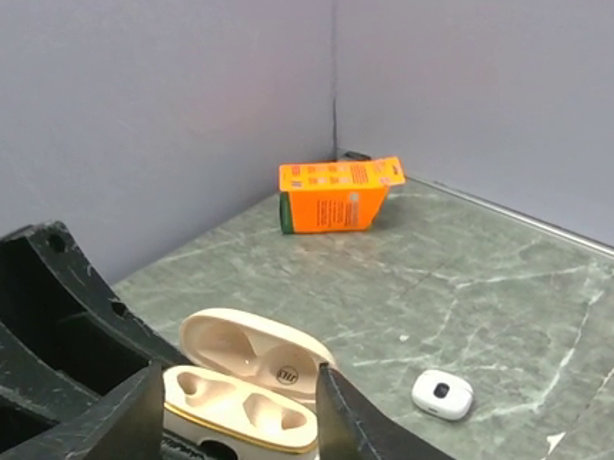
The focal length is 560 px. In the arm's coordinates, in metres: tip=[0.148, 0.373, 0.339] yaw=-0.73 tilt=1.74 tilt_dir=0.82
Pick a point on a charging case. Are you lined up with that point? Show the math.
Charging case: pixel (242, 403)
Going straight down, the gripper lands at: (248, 432)
Offset right in the image: about -0.003 m
Offset up in the image: about 0.011 m
Image right, in the arm's axes = (cos(yaw), sin(yaw)) = (cos(-0.73), sin(-0.73)) = (0.745, -0.667)
Image up, in the arm's axes = (-sin(yaw), cos(yaw)) = (0.667, 0.745)
Move = offset right * image right + offset up * image up = -0.003 * (0.745, -0.667) + 0.011 * (0.667, 0.745) = (0.005, 0.010) m
Goal = tip + move = (0.148, 0.373) + (0.005, 0.010) = (0.153, 0.383) m
Distance to move = sqrt(0.005^2 + 0.010^2) = 0.011 m
Lined up (within 0.02 m)? 0.011 < 0.02, so yes
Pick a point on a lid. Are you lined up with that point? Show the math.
Lid: pixel (239, 343)
Going straight down, the gripper lands at: (248, 432)
Offset right in the image: about -0.003 m
Offset up in the image: about 0.031 m
Image right, in the arm's axes = (cos(yaw), sin(yaw)) = (cos(-0.73), sin(-0.73)) = (0.745, -0.667)
Image up, in the arm's axes = (-sin(yaw), cos(yaw)) = (0.667, 0.745)
Move = offset right * image right + offset up * image up = -0.003 * (0.745, -0.667) + 0.031 * (0.667, 0.745) = (0.018, 0.025) m
Goal = tip + move = (0.148, 0.373) + (0.018, 0.025) = (0.166, 0.398) m
Distance to move = sqrt(0.018^2 + 0.025^2) = 0.031 m
Lined up (within 0.02 m)? 0.031 >= 0.02, so no
